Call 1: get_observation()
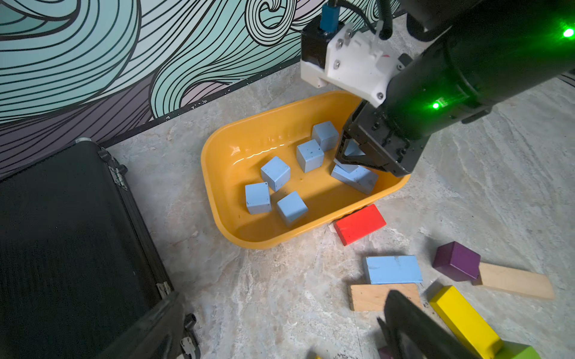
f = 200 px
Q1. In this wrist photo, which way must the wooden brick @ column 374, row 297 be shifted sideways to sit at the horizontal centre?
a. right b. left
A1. b. left

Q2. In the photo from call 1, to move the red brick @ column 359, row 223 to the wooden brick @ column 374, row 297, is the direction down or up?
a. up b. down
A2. b. down

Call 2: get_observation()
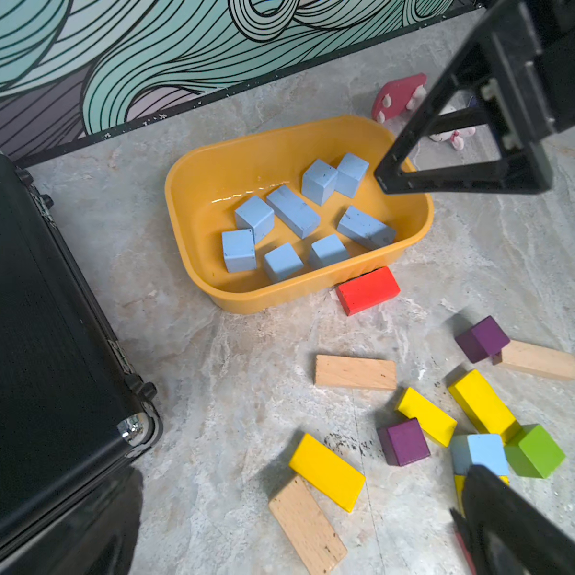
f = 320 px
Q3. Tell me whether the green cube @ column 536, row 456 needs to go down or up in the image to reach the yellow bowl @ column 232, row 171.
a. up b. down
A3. a. up

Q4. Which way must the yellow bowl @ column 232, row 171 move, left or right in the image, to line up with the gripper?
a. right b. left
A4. a. right

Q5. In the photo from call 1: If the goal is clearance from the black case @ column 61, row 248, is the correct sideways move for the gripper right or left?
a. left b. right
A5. b. right

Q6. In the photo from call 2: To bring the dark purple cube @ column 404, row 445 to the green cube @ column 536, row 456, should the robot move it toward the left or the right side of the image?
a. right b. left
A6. a. right

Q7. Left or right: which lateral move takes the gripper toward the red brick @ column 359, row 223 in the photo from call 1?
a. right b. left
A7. a. right

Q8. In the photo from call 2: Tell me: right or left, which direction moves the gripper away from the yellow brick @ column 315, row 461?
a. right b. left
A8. b. left

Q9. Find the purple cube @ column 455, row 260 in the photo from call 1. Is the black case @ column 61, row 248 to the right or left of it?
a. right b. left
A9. b. left

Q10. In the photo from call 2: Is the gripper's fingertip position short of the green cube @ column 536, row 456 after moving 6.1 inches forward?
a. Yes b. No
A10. b. No

